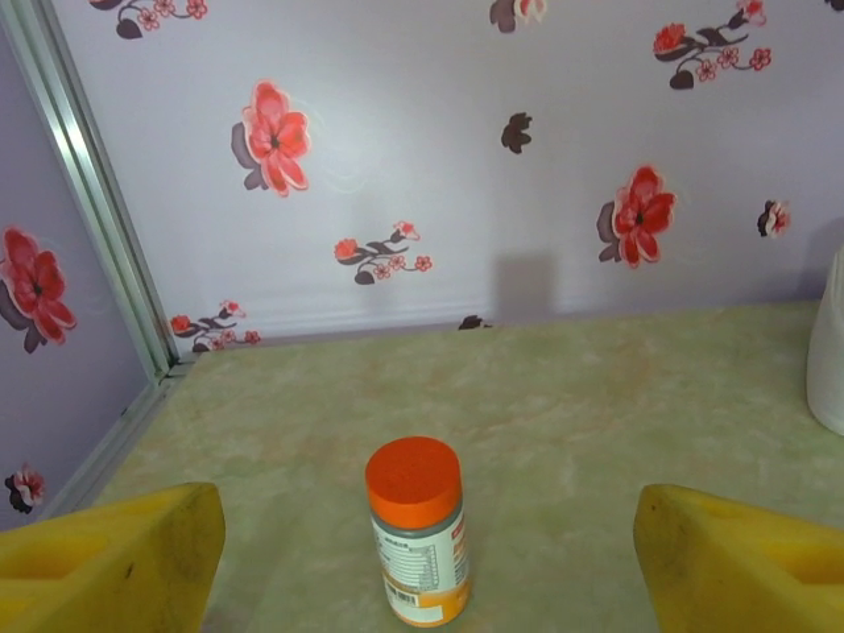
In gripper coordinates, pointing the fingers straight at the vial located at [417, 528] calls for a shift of 0.6 cm to the left and 15.2 cm down.
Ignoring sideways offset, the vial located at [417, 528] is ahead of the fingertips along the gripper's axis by 11.0 cm.
